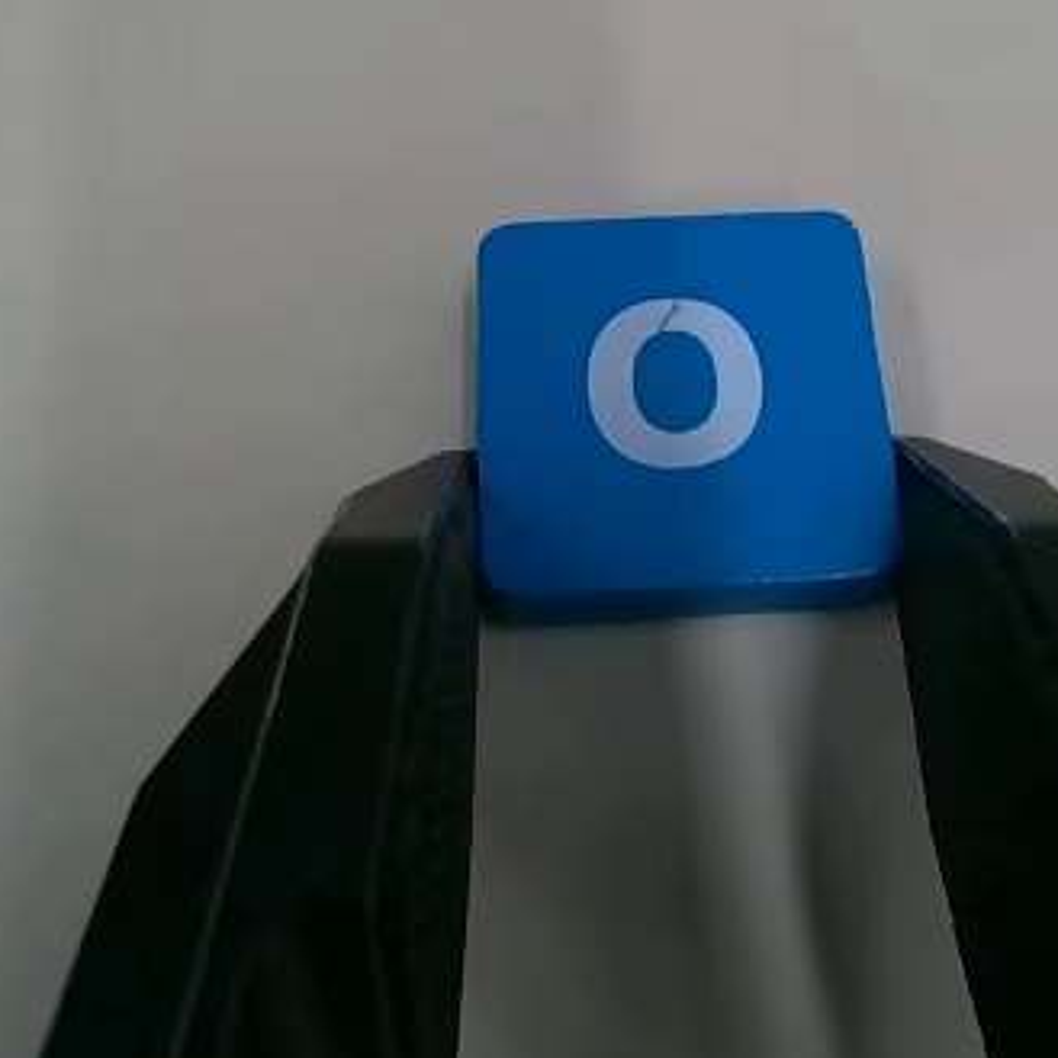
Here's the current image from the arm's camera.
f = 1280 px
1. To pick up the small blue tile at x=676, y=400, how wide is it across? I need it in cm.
3.1 centimeters
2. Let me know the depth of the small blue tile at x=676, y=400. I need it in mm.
97 millimeters
